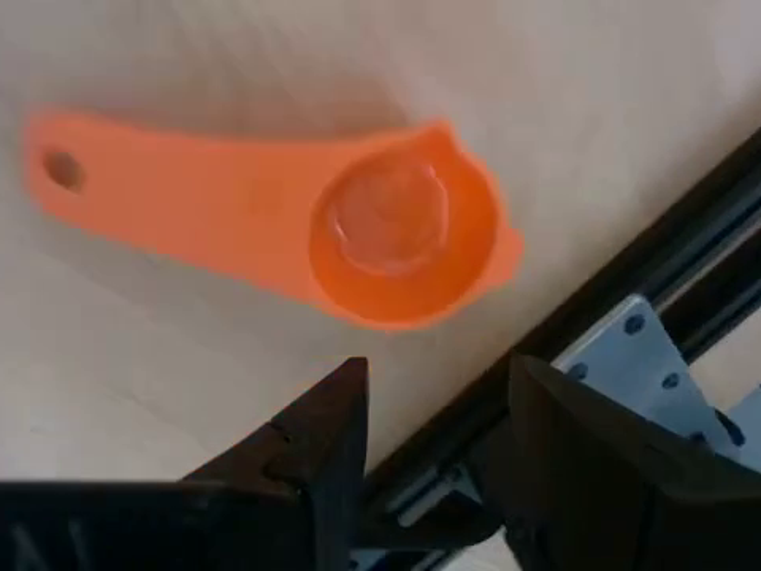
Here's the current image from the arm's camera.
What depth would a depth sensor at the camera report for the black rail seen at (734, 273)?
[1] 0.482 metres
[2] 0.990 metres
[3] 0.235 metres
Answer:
[3] 0.235 metres
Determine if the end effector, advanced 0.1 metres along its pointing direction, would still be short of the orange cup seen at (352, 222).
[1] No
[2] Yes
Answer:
[1] No
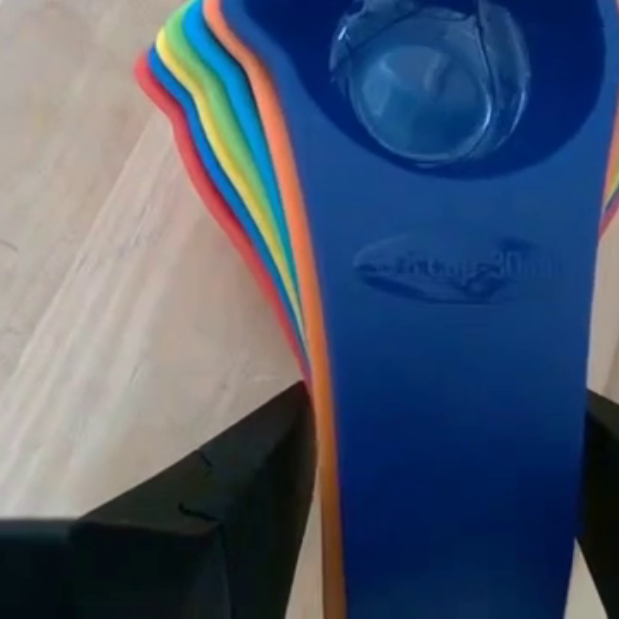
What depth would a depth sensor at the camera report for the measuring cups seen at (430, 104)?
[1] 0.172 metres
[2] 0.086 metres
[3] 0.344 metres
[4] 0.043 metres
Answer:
[2] 0.086 metres
